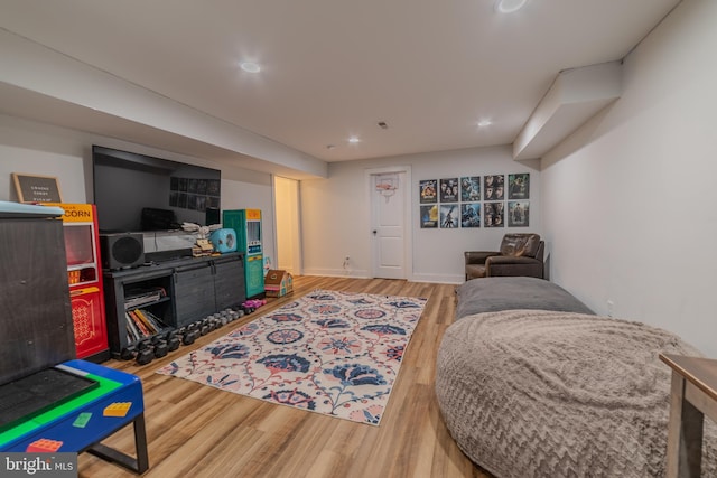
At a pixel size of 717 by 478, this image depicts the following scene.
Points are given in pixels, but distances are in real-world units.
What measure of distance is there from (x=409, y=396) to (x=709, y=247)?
185 centimetres

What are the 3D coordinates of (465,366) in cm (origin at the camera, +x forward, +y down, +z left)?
(150, 66, -56)

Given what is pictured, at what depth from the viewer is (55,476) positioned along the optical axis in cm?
106

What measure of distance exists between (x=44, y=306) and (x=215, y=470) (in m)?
1.11

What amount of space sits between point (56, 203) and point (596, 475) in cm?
373

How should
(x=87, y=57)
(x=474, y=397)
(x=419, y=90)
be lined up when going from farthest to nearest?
(x=419, y=90) → (x=87, y=57) → (x=474, y=397)

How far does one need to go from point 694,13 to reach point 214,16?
263 cm

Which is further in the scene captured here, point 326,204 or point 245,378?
point 326,204

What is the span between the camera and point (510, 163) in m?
4.79

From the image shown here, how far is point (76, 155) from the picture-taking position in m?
2.64

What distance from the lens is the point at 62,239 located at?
1427mm

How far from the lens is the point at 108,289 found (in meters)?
2.53

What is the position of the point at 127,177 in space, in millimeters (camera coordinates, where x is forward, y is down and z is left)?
(2889, -614, 2305)

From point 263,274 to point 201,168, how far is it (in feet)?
5.73

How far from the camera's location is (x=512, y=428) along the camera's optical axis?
1.22 meters

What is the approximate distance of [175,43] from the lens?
1.89 meters

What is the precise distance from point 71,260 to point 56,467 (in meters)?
1.93

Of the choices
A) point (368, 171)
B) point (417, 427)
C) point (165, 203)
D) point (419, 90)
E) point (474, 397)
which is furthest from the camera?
point (368, 171)

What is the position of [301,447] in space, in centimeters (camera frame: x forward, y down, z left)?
(152, 109, 30)

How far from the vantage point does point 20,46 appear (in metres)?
1.80

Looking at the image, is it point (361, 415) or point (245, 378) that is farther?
point (245, 378)

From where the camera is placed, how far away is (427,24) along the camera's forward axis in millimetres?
1766

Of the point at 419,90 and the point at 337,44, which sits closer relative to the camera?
the point at 337,44
